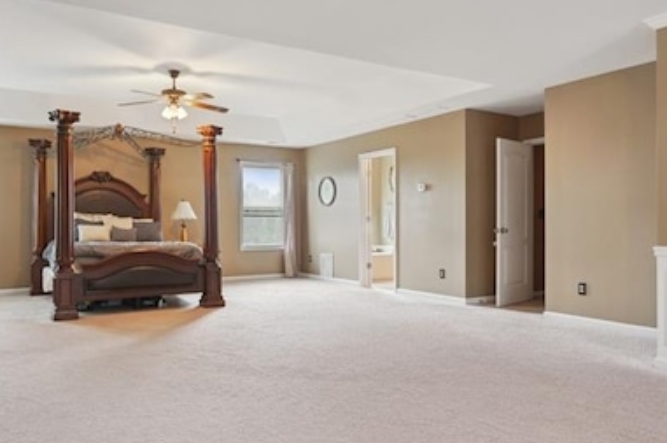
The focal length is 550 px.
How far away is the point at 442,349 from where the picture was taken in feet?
14.3

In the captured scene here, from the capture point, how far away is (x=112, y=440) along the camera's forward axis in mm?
2494

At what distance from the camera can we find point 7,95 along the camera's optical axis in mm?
6776

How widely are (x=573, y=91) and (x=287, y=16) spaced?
10.6 ft

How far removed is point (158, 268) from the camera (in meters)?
6.23

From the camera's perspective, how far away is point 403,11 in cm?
366

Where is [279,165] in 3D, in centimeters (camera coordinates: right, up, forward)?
(-97, 99, 964)

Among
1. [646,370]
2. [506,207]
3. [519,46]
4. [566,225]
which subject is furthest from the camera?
[506,207]

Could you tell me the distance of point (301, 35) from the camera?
409 cm

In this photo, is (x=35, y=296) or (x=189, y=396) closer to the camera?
(x=189, y=396)

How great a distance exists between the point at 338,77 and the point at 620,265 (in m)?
3.49

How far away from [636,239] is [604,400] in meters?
2.39

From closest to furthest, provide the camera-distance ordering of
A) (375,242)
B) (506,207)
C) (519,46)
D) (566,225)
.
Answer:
(519,46) → (566,225) → (506,207) → (375,242)

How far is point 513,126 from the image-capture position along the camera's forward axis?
733cm

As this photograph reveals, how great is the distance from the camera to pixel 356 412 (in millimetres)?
2913

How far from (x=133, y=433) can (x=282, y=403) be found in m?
0.81

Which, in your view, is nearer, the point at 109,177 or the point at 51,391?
the point at 51,391

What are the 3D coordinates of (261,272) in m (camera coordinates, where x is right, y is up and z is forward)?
(-1.26, -0.88, 9.56)

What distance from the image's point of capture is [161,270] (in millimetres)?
6267

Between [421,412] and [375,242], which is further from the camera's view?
[375,242]

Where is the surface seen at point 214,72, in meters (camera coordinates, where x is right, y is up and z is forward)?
(-1.30, 1.61, 5.89)

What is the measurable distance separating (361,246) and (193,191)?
286cm

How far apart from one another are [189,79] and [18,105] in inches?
103
